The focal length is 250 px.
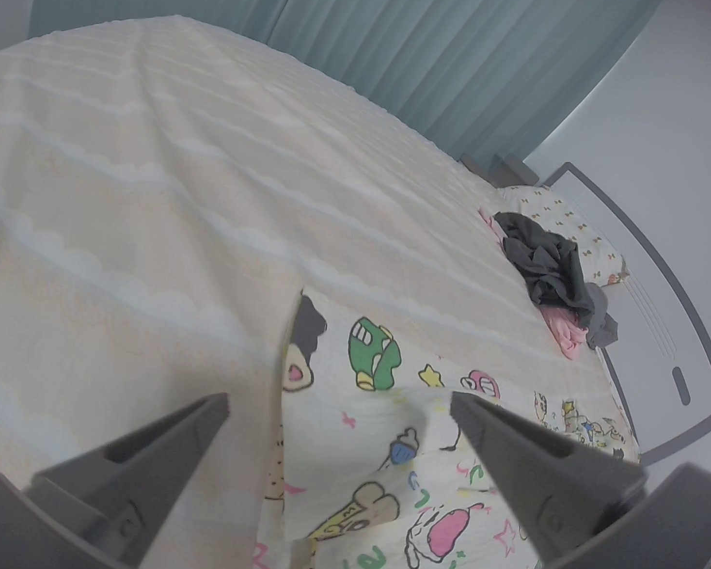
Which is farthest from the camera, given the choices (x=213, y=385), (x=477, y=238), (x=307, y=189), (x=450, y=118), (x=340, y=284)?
(x=450, y=118)

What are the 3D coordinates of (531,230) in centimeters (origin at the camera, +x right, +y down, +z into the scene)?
(47.0, -13.8, 58.3)

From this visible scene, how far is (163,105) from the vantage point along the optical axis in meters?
0.178

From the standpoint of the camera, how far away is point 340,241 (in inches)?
8.49

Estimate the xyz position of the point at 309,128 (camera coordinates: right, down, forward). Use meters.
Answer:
(-0.061, -0.215, 0.305)

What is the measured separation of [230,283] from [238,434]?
3.07 inches

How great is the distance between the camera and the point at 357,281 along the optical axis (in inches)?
7.80

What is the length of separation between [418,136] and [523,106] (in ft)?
3.219

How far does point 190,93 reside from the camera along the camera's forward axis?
220mm

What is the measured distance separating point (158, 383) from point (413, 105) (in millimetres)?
1528

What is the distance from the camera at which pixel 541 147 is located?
132.3cm

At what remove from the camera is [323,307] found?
0.141 metres

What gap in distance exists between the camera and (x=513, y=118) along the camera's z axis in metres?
1.233

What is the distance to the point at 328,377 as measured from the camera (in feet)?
0.387

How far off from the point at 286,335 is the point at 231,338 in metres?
0.031

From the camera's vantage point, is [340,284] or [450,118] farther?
[450,118]

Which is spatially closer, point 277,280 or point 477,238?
point 277,280

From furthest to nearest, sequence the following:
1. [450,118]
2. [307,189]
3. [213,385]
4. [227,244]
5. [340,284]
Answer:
1. [450,118]
2. [307,189]
3. [340,284]
4. [227,244]
5. [213,385]

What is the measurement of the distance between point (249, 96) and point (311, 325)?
36.5 centimetres

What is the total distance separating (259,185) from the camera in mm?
194

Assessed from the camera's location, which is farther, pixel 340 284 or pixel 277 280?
pixel 340 284

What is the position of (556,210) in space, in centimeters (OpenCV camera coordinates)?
(101.3, -35.5, 103.3)

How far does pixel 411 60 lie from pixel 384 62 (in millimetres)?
139
